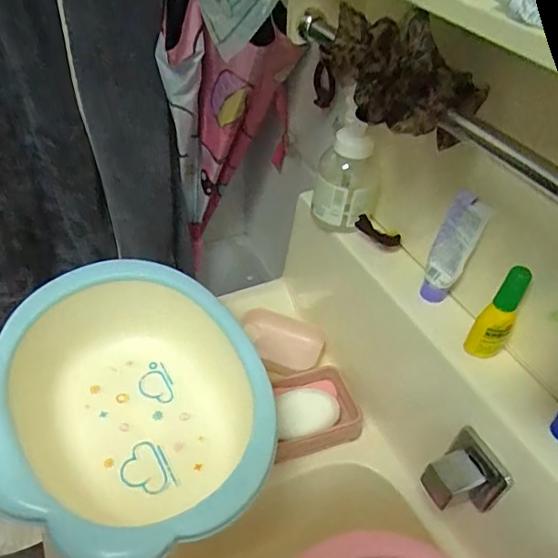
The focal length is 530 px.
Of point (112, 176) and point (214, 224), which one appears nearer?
point (112, 176)

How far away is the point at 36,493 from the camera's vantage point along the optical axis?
0.449m

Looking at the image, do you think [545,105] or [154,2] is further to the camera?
[154,2]

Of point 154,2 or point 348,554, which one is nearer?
point 348,554

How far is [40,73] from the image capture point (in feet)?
2.213

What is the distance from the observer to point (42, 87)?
69.8 cm

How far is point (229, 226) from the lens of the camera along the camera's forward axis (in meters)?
1.116

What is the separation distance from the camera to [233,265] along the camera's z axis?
1094mm

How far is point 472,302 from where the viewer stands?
0.539 m

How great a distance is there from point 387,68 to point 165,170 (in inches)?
20.29

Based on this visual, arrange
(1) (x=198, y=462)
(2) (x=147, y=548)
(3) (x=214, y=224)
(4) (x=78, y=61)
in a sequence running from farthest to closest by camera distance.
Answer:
(3) (x=214, y=224), (4) (x=78, y=61), (1) (x=198, y=462), (2) (x=147, y=548)

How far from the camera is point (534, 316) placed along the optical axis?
0.479 m

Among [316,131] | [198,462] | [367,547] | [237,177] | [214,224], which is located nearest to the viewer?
[367,547]

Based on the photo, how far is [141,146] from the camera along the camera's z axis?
0.805 m

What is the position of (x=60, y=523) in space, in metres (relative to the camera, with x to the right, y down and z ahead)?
(-0.182, 0.204, 0.435)

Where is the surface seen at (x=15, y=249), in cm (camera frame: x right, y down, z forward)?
(-41.2, -4.6, 82.4)

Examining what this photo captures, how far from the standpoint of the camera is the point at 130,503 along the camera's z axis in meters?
0.544

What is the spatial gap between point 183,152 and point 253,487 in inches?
21.13

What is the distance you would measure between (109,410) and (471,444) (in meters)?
0.390

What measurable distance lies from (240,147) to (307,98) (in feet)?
0.442

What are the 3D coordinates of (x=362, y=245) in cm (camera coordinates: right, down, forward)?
(9.7, -4.0, 62.4)

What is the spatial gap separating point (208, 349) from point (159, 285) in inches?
3.66

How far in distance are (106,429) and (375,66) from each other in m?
0.465
